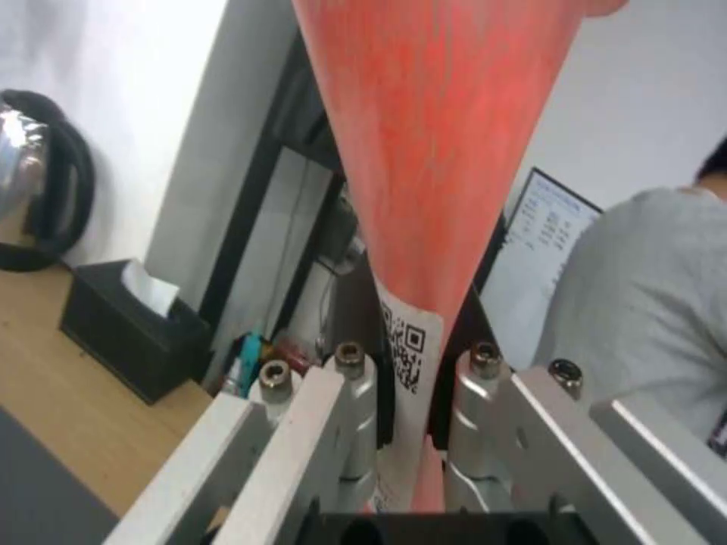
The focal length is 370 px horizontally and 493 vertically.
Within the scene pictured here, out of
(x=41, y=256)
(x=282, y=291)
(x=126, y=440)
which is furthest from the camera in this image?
(x=282, y=291)

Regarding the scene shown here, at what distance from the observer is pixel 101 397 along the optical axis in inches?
22.90

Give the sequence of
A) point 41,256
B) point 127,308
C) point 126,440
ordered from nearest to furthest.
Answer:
point 126,440 < point 127,308 < point 41,256

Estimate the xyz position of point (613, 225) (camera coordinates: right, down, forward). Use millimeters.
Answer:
(537, -74, 789)

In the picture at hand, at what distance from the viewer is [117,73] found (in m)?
0.713

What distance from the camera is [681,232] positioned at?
679mm

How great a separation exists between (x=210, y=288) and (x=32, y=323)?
1.018 feet

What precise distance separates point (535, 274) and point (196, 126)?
7.104 ft

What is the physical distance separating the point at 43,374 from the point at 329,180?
90.6cm

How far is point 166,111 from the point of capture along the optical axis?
0.696m

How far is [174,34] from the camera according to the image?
0.678 metres

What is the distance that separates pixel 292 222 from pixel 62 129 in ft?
1.989

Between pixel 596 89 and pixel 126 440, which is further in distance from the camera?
pixel 596 89

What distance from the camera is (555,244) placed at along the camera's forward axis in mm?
2297

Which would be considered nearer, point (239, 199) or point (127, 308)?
point (127, 308)

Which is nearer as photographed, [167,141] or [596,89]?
[167,141]

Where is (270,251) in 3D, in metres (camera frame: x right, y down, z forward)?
(-0.286, -0.044, 1.117)

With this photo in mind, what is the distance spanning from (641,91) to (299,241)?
7.833 ft

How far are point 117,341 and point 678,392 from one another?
97.6cm

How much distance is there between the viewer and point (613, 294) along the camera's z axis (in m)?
0.723

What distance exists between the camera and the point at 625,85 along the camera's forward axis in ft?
7.724

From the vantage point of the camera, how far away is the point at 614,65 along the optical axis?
7.761 feet

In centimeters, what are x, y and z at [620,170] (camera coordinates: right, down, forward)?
(166.8, -49.2, 238.4)
